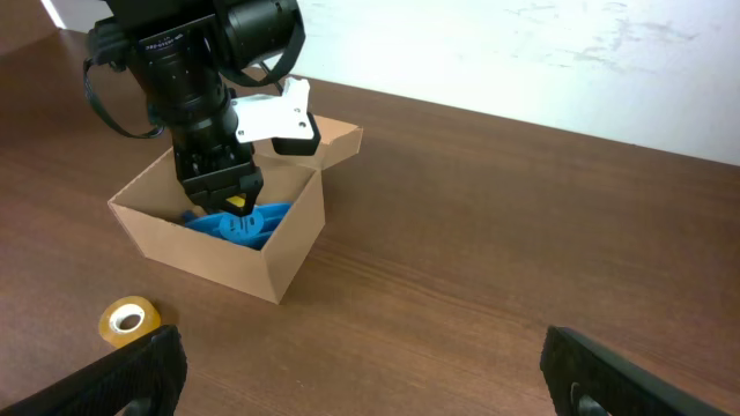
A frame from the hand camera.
**Question:** checking depth order, the point at <605, 67> or the point at <397, 62> nearer the camera?
A. the point at <397, 62>
B. the point at <605, 67>
**Answer:** B

**Question:** Camera distance of the point at <372, 49>?
A. 0.706 m
B. 1.148 m
**Answer:** A

**Question:** Say how far the point at <605, 67> is from the point at <586, 281>.
A. 0.194 m
B. 0.357 m
C. 0.106 m
**Answer:** B

